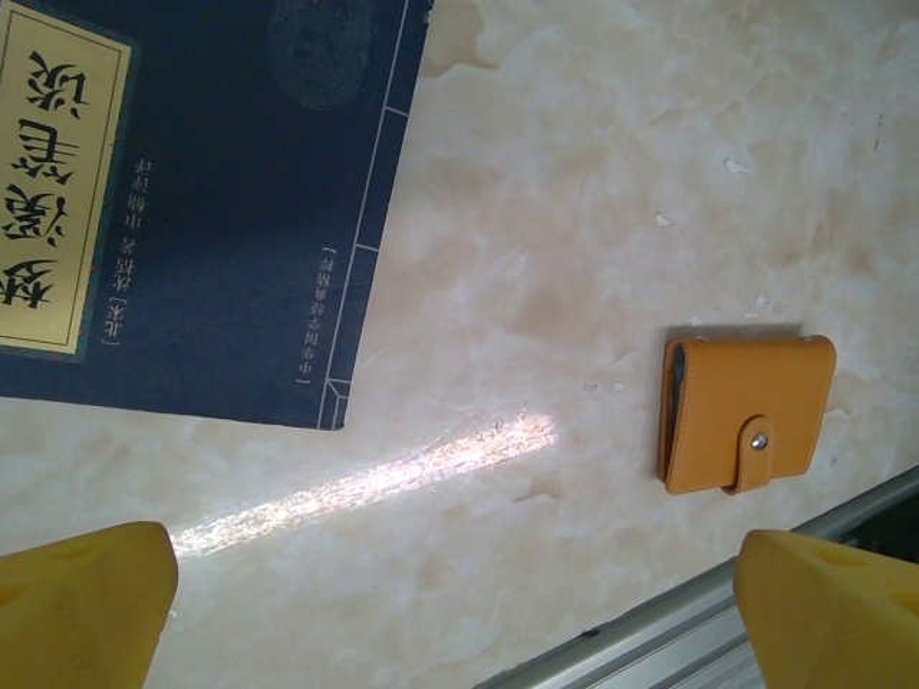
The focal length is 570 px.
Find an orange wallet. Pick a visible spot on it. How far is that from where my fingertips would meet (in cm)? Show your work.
Where the fingertips would meet: pixel (454, 555), depth ≈ 9.4 cm
Orange wallet: pixel (747, 409), depth ≈ 28.3 cm
Forward = object depth − fingertip depth = 28.3 − 9.4 = 18.9 cm
Right of the fingertips ≈ 14.9 cm
Down from the fingertips ≈ -0.4 cm
Straight-line distance = √(forward² + right² + down²) = √(18.9² + 14.9² + (-0.4)²) = 24.1 cm
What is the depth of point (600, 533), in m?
0.28
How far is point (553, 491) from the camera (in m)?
0.26
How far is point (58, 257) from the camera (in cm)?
16.2
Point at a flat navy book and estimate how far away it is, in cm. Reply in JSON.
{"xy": [216, 187], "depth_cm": 17.8}
